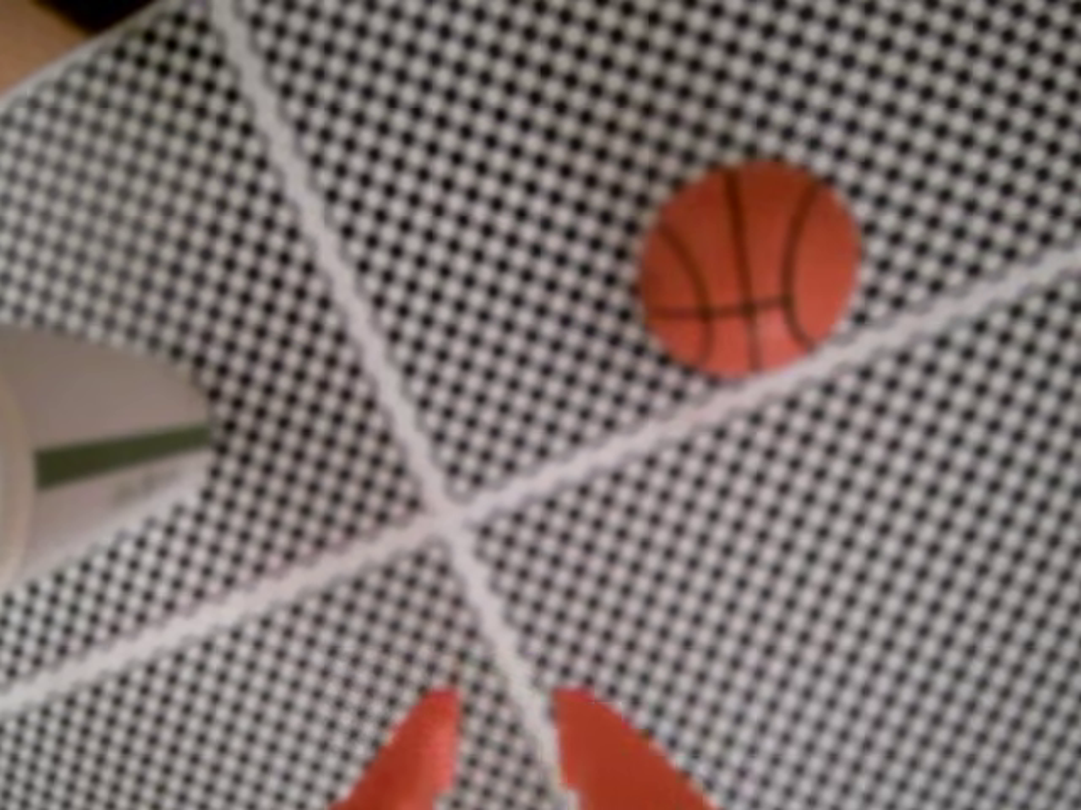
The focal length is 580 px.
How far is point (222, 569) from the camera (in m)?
0.238
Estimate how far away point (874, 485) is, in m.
0.218
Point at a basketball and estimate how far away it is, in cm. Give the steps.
Position in the image: (747, 267)
Opposite edges: (749, 162), (749, 373)
Apparent size = 373 - 162 = 211 px
True size ≈ 5.7 cm
Distance from the camera = focal length × true size / apparent size = 580 × 5.7 / 211 = 15.7 cm
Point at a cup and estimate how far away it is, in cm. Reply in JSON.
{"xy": [85, 441], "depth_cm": 15.3}
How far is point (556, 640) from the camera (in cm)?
23.2
